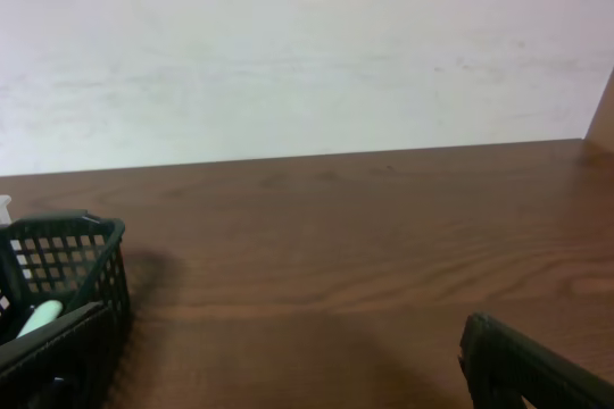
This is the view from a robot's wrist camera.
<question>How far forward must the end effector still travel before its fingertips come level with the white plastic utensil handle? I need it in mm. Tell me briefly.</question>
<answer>Close to 184 millimetres.</answer>
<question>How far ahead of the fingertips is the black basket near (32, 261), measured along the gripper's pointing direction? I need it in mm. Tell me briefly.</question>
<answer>About 199 millimetres along the axis.</answer>
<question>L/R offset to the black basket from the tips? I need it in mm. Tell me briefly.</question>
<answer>225 millimetres to the left, roughly.</answer>
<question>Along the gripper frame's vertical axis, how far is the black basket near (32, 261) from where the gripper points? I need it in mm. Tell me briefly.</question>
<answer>You'd move 111 millimetres down.</answer>
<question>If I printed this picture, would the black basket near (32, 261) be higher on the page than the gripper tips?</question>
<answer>Yes.</answer>
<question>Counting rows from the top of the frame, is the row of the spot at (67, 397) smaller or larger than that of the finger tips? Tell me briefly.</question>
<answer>The row number is larger for the spot at (67, 397).</answer>
